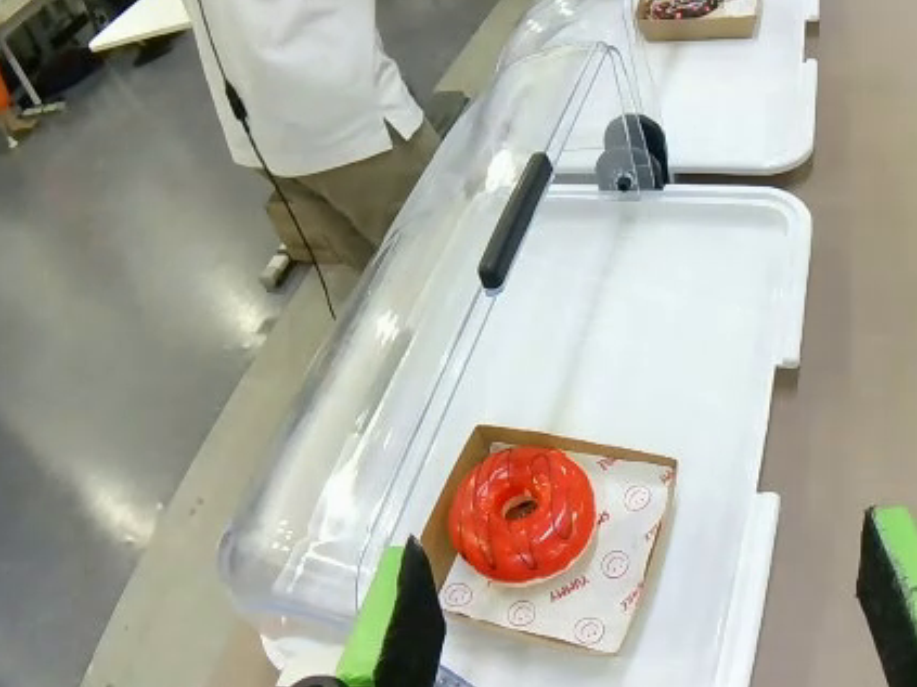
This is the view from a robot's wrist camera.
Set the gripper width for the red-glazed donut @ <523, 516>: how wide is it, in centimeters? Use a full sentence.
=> To grasp the red-glazed donut @ <523, 516>, the gripper must open about 9.0 cm.
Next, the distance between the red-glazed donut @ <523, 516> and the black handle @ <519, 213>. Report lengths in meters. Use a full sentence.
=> A string stretched from the red-glazed donut @ <523, 516> to the black handle @ <519, 213> would measure 0.190 m.
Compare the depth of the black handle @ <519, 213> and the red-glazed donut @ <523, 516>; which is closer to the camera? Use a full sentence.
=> Between the black handle @ <519, 213> and the red-glazed donut @ <523, 516>, the one closer to the camera is the black handle.
